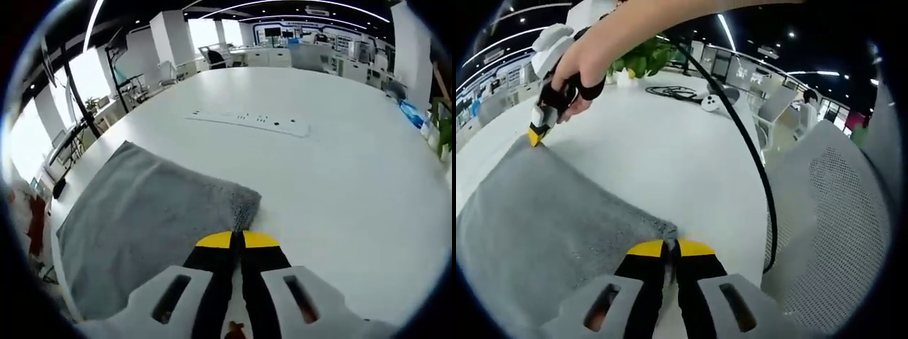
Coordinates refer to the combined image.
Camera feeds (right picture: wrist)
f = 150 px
Estimate the distance between the camera and the white table located at (668, 141).
In camera coordinates, the white table located at (668, 141) has a depth of 26.5 cm.

Estimate the distance between the camera and the green plant located at (643, 56).
In camera coordinates, the green plant located at (643, 56) has a depth of 43.9 cm.

Estimate the distance between the camera and the white controller located at (710, 103).
In camera coordinates, the white controller located at (710, 103) has a depth of 44.4 cm.

Estimate the distance between the camera and pixel (673, 193).
In camera coordinates, pixel (673, 193) has a depth of 17.7 cm.

Estimate the distance between the camera and pixel (592, 112).
In camera coordinates, pixel (592, 112) has a depth of 32.1 cm.

Estimate the distance between the camera and pixel (767, 81).
In camera coordinates, pixel (767, 81) has a depth of 455.5 cm.

